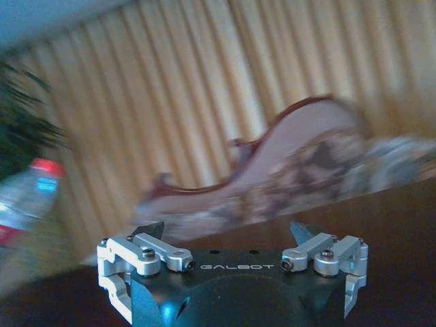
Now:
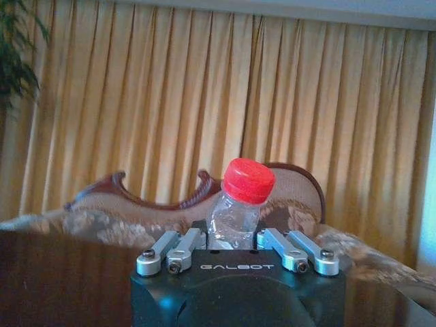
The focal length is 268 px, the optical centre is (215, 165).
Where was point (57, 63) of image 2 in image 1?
[63, 104]
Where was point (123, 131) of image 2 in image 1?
[147, 136]
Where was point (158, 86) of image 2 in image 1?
[157, 81]
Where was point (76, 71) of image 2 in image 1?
[82, 103]
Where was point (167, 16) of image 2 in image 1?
[134, 9]
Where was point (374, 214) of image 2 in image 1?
[418, 105]
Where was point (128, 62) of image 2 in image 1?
[121, 72]
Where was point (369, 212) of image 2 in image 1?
[412, 106]
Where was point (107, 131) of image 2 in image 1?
[133, 143]
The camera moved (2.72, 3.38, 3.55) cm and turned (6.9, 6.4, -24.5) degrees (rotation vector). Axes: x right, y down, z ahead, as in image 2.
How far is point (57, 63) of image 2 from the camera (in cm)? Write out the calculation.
Match in image 1: (63, 104)
Lens distortion: small
With the camera's turn undone = (63, 104) rotated by (-6.9, -6.4, 24.5) degrees = (62, 68)
Shift in x = 62 - 57 = 5 px, too small to triangulate
Estimated depth ≈ 236.2 cm
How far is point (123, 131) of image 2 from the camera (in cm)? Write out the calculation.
Match in image 1: (147, 136)
Lens distortion: small
With the camera's turn undone = (147, 136) rotated by (-6.9, -6.4, 24.5) degrees = (128, 135)
Shift in x = 128 - 123 = 5 px, too small to triangulate
Estimated depth ≈ 232.9 cm
